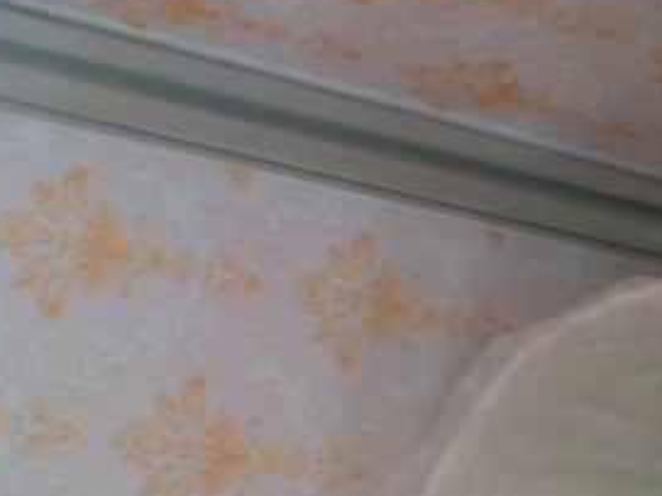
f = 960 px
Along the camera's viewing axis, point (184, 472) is 39 cm out.
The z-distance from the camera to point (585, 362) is 24 cm.
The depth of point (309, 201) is 41 cm.
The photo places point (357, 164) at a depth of 39 cm.
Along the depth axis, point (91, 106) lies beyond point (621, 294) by 15 cm.
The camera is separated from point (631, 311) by 21 cm.
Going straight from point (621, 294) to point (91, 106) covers 23 cm.
